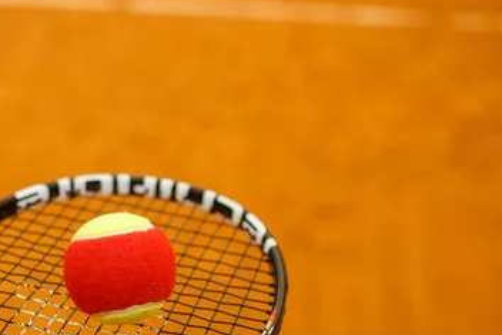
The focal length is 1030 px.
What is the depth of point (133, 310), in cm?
66.9
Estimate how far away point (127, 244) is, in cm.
65.8
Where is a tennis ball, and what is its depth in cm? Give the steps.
Pixel: (119, 268)
Edges: (64, 255), (174, 282)
Apparent span = sqrt((174 - 64)**2 + (282 - 255)**2) = 113 px
Real span ~ 7.3 cm
Distance from the camera = focal length * real span / apparent span = 1030 * 7.3 / 113 = 66.5 cm
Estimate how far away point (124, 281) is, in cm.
65.3
